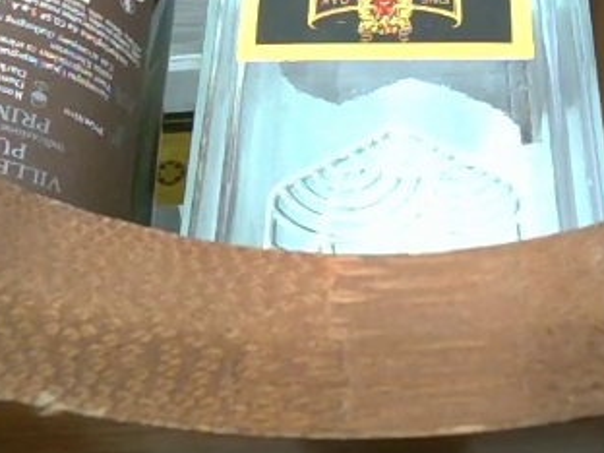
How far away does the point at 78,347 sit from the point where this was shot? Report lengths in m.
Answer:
0.051
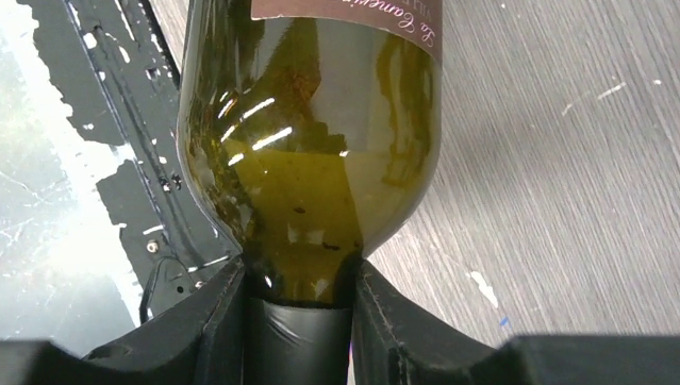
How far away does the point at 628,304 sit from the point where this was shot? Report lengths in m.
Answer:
0.311
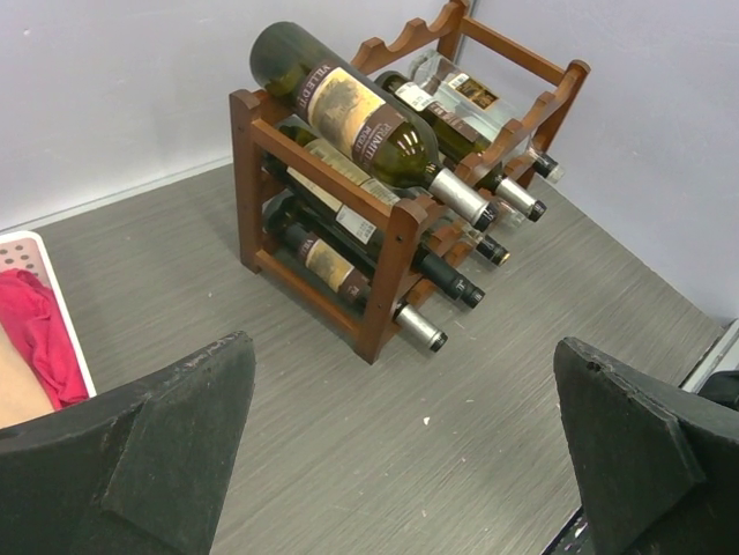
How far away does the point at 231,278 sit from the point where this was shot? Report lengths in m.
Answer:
0.687
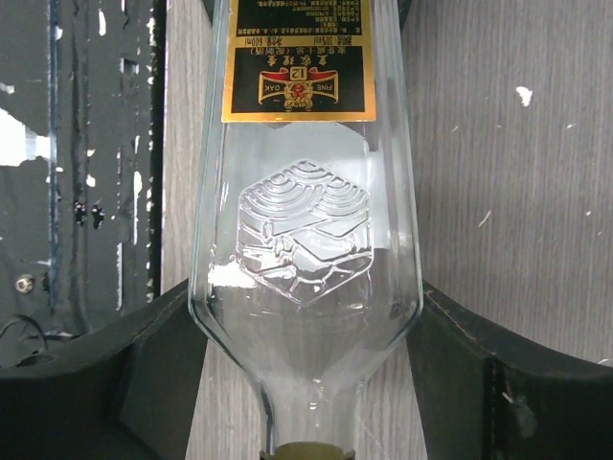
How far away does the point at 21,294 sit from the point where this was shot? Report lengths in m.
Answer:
0.245
